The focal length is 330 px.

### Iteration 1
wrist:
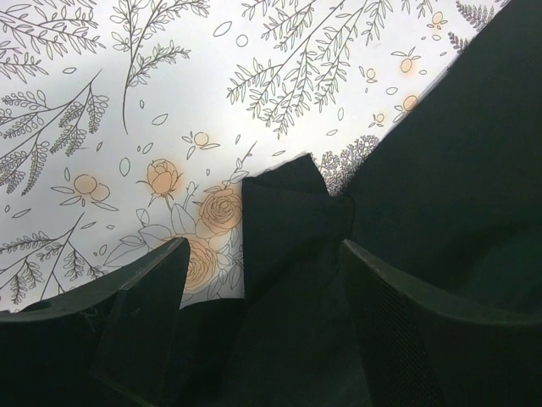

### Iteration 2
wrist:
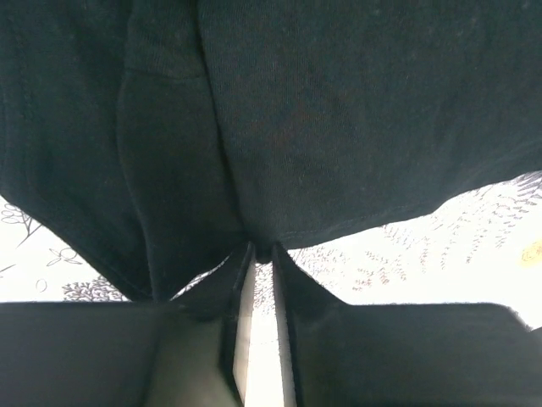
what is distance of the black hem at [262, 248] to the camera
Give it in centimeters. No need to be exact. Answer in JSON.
{"value_cm": 15}
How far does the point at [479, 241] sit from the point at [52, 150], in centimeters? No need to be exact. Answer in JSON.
{"value_cm": 22}
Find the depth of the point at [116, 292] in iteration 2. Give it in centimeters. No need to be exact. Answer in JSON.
{"value_cm": 15}
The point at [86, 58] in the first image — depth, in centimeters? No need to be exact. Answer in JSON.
{"value_cm": 15}
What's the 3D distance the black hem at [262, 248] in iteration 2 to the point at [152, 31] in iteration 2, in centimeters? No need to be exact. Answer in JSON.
{"value_cm": 9}
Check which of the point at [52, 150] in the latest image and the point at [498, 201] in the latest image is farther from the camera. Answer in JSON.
{"value": "point at [498, 201] in the latest image"}
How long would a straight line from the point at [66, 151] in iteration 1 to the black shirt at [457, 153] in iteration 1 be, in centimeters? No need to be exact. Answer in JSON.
{"value_cm": 24}
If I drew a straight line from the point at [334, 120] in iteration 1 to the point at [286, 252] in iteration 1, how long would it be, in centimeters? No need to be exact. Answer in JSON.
{"value_cm": 9}
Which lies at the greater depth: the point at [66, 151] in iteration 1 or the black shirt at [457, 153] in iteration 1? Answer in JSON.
{"value": "black shirt at [457, 153] in iteration 1"}
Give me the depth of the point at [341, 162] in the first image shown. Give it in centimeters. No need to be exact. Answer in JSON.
{"value_cm": 21}
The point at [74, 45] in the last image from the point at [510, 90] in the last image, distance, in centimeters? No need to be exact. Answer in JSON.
{"value_cm": 17}
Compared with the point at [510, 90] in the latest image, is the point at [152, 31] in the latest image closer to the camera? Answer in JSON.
{"value": true}
